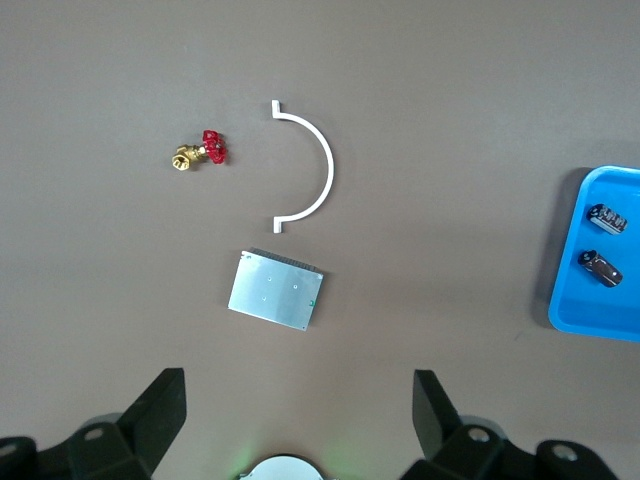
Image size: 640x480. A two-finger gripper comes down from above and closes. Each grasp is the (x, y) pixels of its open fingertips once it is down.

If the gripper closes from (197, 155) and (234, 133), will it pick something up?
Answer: Yes

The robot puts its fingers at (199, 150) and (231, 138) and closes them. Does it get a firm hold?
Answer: Yes

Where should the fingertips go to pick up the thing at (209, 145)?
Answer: [[203, 120], [229, 173]]

